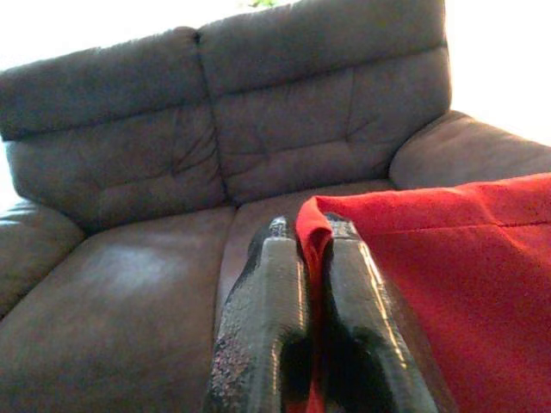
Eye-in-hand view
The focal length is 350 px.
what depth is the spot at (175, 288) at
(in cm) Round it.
67cm
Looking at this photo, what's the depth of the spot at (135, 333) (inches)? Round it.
24in
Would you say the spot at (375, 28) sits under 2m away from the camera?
yes
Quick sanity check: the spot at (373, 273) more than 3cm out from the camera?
yes
